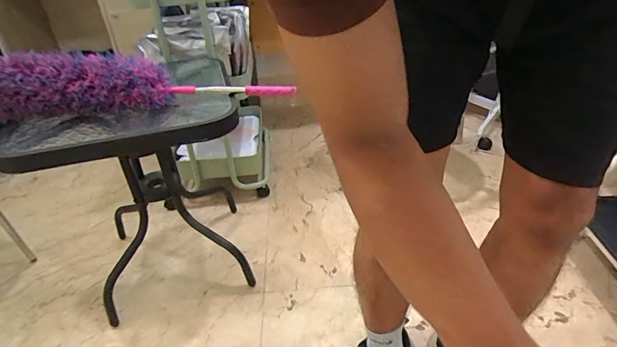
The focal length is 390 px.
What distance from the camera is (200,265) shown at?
3.640 ft

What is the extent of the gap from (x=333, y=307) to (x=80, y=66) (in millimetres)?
756

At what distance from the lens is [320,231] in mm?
1172

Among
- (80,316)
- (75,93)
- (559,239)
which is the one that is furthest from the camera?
(80,316)

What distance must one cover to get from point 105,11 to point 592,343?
67.46 inches

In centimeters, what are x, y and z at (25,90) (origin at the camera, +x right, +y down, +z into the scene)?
(-54.3, -15.9, 74.7)

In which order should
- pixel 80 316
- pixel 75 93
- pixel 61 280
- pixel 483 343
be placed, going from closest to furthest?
pixel 483 343 → pixel 75 93 → pixel 80 316 → pixel 61 280

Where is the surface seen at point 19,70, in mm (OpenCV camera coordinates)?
(-564, -200, 760)

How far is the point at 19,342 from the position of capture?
906 mm

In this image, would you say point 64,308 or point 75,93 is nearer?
point 75,93

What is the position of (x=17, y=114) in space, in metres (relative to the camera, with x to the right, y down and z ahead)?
(-0.572, -0.114, 0.762)

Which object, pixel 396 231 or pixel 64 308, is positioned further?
pixel 64 308

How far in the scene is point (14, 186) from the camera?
151.6 cm

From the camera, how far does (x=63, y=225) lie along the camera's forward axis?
129.7 cm

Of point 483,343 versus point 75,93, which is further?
point 75,93

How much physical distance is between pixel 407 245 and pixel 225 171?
116.7 cm

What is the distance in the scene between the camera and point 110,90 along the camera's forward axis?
0.760 metres

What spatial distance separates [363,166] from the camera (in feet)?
0.947

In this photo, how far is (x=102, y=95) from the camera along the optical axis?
760 millimetres

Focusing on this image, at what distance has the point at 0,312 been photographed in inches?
38.63

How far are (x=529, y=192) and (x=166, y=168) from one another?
2.557 ft

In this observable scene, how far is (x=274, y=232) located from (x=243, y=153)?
30.9 cm

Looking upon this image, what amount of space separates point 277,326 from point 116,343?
38.0 centimetres
